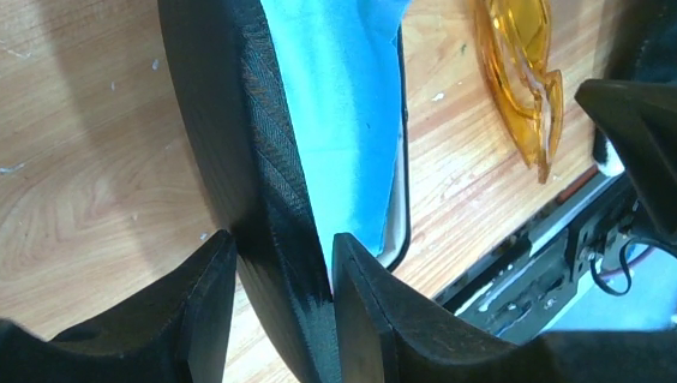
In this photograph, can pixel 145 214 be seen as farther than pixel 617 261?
No

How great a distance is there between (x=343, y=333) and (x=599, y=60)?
0.314m

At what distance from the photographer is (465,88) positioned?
0.270 m

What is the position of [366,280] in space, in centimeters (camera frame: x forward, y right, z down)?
(10.4, 0.5, 1.7)

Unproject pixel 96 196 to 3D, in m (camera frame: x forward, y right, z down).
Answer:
(0.162, -0.079, 0.002)

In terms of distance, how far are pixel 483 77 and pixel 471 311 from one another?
0.183 meters

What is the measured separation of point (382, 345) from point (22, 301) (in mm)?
139

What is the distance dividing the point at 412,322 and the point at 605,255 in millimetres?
475

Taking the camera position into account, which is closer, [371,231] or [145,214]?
[145,214]

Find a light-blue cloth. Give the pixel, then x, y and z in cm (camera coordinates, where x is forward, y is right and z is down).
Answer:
(331, 60), at (18.6, -0.3, -4.7)

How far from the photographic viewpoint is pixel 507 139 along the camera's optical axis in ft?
1.042

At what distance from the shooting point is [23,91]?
135 millimetres

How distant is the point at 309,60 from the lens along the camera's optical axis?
18.3 centimetres

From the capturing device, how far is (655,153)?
9.10 inches

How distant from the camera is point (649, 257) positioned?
59.9 cm

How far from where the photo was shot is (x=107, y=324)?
0.246 ft

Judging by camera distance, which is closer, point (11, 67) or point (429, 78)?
point (11, 67)

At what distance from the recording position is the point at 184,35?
4.73 inches
